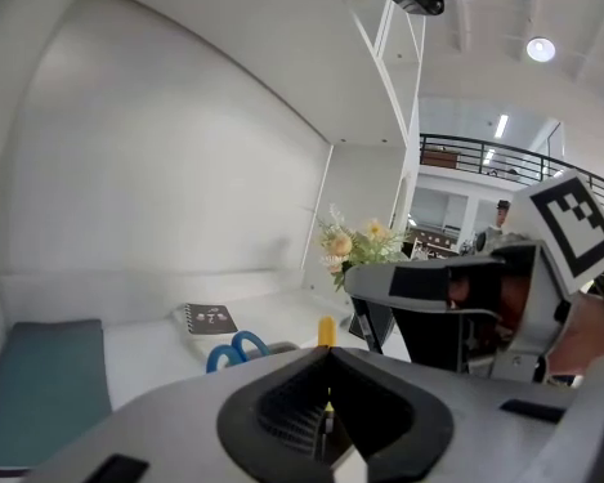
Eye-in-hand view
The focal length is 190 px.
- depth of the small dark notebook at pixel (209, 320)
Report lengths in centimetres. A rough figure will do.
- 32 cm
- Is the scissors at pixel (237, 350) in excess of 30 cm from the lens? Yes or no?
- no
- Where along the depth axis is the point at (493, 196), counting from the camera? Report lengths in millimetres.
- 2623 mm
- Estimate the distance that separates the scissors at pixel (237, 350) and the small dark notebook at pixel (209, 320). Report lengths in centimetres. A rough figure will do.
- 23 cm
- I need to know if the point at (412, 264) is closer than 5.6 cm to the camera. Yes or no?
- no
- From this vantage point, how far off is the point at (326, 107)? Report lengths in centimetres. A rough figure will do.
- 42 cm
